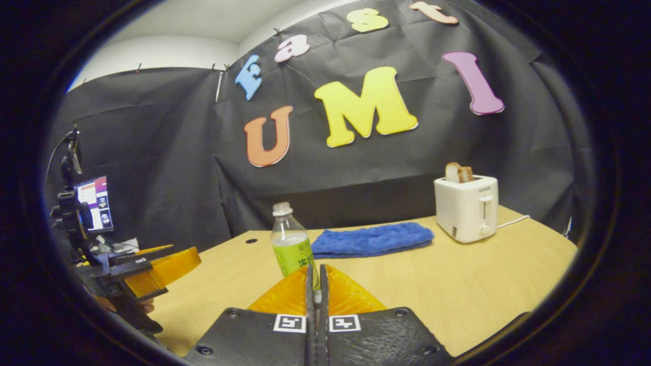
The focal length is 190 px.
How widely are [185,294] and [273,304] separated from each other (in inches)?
17.44

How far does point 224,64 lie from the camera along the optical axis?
118.6 centimetres

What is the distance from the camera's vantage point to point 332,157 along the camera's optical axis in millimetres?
710

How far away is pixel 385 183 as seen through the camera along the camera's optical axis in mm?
619

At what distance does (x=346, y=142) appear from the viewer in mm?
684

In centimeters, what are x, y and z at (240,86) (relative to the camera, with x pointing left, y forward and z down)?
(58.4, 102.1, -76.5)

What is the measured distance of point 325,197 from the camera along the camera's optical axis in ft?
2.388

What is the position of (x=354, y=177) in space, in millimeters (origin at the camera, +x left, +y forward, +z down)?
(-107, 671, -24)

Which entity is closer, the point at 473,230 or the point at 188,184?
the point at 473,230

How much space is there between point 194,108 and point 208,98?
165 millimetres

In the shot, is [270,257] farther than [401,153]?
No

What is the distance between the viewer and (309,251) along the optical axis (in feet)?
0.867

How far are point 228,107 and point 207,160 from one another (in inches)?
17.42

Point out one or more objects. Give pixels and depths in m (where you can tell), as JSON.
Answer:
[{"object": "monitor", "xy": [94, 204]}, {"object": "bottle", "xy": [291, 243], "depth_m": 0.251}]

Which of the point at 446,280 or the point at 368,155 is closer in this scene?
the point at 446,280

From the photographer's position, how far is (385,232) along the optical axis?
52.2cm

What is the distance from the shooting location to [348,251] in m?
0.461

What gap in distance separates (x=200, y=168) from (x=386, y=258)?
113.6 centimetres
